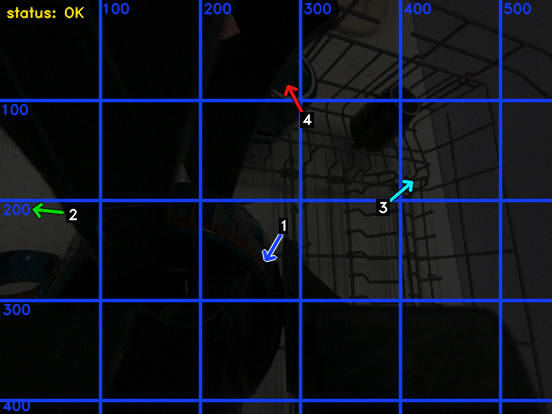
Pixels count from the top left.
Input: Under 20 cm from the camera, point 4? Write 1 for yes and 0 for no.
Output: 0
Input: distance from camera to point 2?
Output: 35.0 cm.
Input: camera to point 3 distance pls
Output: 54.1 cm.
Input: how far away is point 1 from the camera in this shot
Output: 11.6 cm.
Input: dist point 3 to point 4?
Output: 28.2 cm.
